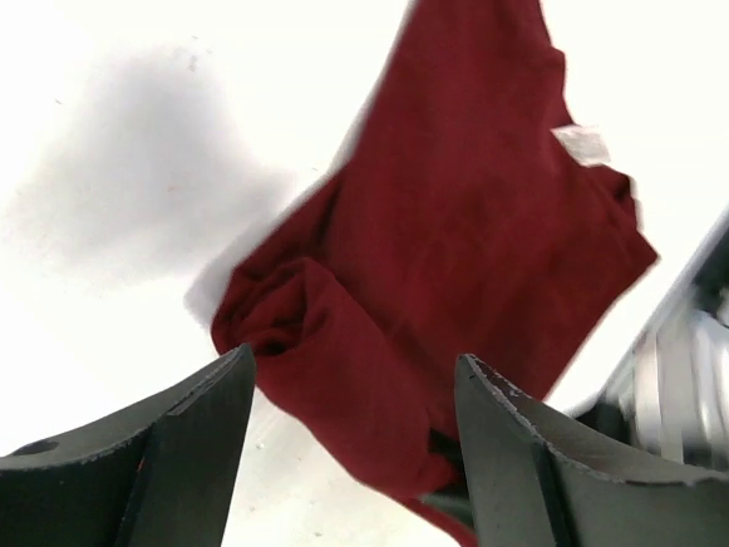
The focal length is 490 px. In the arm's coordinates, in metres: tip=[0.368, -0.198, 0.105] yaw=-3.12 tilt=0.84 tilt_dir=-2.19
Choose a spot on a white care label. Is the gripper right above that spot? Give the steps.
White care label: pixel (582, 141)
Where the gripper would land: (259, 307)
Error right in the picture ~ 0.234 m
Error up in the picture ~ 0.083 m
Picture right, in the arm's axes = (cos(yaw), sin(yaw)) = (cos(-3.12), sin(-3.12)) = (-1.000, -0.022)
Picture up, in the arm's axes = (-sin(yaw), cos(yaw)) = (0.022, -1.000)
Move = error right * picture right + error up * picture up = 0.234 * (-1.000, -0.022) + 0.083 * (0.022, -1.000) = (-0.232, -0.088) m
Target = tip + move = (0.368, -0.198) + (-0.232, -0.088) = (0.136, -0.286) m
Length of the move = sqrt((-0.232)**2 + (-0.088)**2) = 0.248 m
Lined up (within 0.02 m)? 0.248 >= 0.02, so no
